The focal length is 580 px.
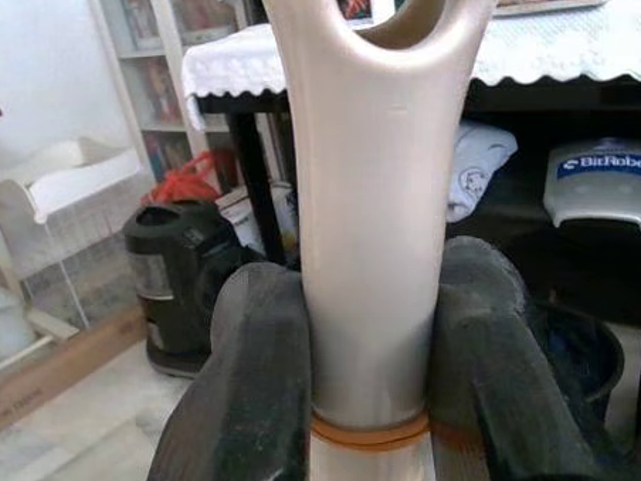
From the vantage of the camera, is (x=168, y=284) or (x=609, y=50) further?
(x=168, y=284)

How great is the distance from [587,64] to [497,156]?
0.217 m

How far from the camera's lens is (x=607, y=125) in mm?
1000

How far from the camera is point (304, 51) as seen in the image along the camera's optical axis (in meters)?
0.065

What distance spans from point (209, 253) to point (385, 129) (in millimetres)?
1221

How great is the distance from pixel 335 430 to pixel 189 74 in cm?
134.8

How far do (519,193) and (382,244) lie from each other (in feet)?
3.138

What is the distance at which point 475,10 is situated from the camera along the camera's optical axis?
66 millimetres

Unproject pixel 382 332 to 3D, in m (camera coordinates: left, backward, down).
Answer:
(-0.009, -0.080, 0.013)

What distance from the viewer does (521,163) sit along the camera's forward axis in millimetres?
1045

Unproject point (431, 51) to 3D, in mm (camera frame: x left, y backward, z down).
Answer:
(-12, -65, -21)

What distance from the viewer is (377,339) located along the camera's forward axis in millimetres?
81

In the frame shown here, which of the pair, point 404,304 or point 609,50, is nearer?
point 404,304

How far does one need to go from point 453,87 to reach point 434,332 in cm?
3.6

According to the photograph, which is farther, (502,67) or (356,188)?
(502,67)

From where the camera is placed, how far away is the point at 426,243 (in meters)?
0.078

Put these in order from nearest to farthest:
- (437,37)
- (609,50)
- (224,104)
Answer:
1. (437,37)
2. (609,50)
3. (224,104)

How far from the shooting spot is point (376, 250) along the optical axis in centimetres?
7.5

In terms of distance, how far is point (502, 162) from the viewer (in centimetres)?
103.6

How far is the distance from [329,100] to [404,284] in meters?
0.027

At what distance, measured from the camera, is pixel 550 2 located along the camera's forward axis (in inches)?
33.87

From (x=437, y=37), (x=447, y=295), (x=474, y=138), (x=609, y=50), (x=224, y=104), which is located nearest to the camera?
(x=437, y=37)

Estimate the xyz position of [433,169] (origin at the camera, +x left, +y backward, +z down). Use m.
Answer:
(-0.014, -0.073, -0.009)
